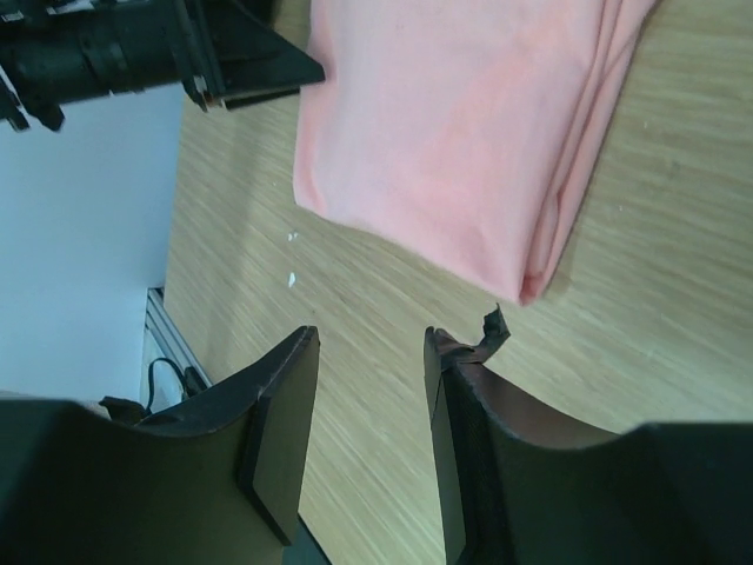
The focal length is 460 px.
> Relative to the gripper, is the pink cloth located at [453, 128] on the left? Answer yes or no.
No.
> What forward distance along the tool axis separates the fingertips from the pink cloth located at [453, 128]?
14.9 centimeters.
